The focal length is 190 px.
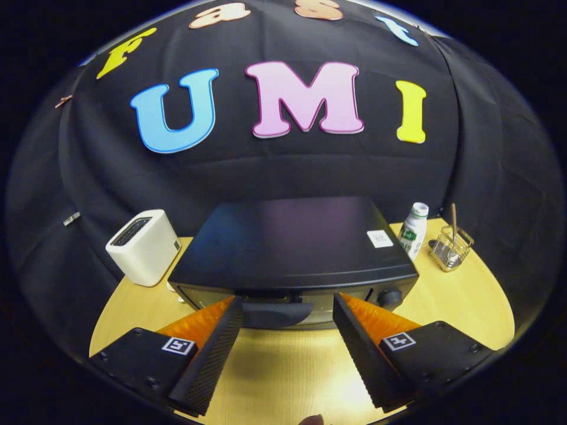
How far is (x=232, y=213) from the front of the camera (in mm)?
339

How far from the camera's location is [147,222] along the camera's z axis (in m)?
0.426

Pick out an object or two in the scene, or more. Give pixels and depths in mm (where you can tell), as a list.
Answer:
- white two-slot toaster (143, 247): 385 mm
- green label (413, 230): 333 mm
- wooden table (472, 301)
- round knob (390, 296): 181 mm
- black toaster oven (295, 242): 254 mm
- dark door handle (276, 313)

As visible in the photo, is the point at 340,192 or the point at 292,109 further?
the point at 340,192

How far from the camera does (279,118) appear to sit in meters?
0.564

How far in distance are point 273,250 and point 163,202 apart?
0.651 m

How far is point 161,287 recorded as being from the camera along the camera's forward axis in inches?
15.37

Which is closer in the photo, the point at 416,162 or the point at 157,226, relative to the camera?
the point at 157,226

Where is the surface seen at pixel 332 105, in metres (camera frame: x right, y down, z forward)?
(0.162, -0.415, 0.545)

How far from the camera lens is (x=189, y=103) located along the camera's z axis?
493 millimetres

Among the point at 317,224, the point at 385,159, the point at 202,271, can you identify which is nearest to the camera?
the point at 202,271

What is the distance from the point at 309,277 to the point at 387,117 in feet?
2.336

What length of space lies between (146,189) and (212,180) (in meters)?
0.296

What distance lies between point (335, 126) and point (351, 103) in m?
0.122

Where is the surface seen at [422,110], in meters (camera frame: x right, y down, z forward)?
(0.564, -0.496, 0.527)

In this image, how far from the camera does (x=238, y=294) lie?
0.196 m

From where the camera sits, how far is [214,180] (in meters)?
0.663

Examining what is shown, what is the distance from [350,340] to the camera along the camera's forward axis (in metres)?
0.089
